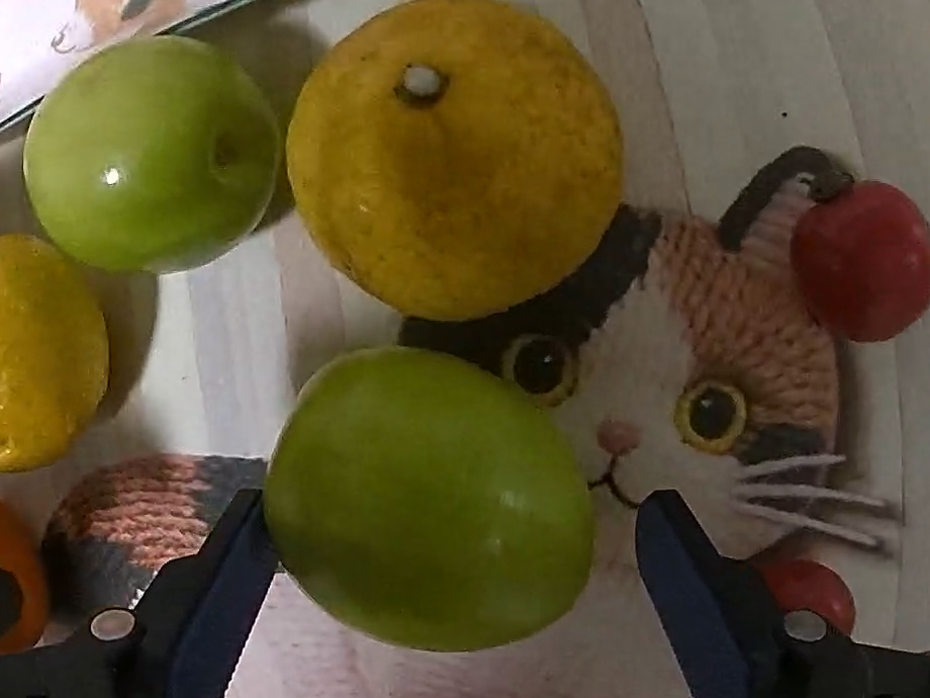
* **est. distance the large yellow citrus located at x=451, y=140 to the green apple located at x=429, y=509:** 54 mm
* **the green apple located at x=429, y=509 - width:** 58 mm
* **the large yellow citrus located at x=451, y=140 depth (from camera):** 79 mm
